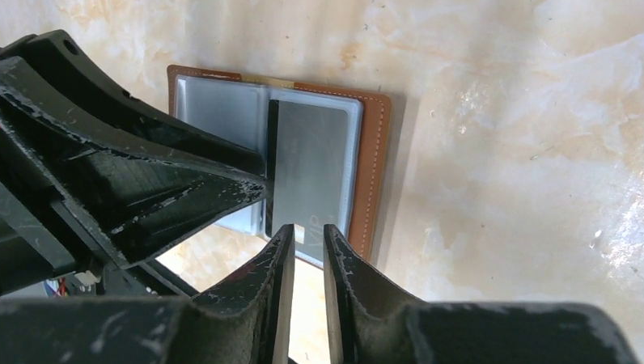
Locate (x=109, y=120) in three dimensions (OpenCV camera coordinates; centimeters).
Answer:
(-10.5, -3.0, 17.0)

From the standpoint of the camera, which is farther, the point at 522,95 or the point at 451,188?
the point at 451,188

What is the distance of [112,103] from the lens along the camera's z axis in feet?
0.549

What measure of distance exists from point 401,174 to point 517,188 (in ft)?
0.170

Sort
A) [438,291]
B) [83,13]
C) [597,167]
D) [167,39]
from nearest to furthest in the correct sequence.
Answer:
[597,167]
[438,291]
[167,39]
[83,13]

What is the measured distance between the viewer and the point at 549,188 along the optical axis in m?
0.145

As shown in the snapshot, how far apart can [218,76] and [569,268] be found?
0.703ft

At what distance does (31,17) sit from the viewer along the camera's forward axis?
0.341 m

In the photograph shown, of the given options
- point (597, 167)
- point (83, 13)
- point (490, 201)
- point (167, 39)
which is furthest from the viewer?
point (83, 13)

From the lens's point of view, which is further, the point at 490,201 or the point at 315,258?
the point at 315,258

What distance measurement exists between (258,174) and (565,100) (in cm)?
15.0

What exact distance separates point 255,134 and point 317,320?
12.6 centimetres

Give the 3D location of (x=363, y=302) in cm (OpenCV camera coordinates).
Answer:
(0.8, 2.4, 7.0)

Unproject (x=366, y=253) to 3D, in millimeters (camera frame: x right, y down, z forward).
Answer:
(25, 40, 193)

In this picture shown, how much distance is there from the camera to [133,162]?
15.6 cm

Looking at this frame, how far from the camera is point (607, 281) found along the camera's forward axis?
14.2 cm

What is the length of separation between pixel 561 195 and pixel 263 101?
153 mm

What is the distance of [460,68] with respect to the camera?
153 millimetres

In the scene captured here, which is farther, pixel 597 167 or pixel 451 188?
pixel 451 188

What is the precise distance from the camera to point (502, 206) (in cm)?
15.6

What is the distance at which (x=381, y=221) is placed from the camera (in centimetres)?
19.0

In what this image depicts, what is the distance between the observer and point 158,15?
0.807 feet

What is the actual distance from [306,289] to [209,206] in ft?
0.290
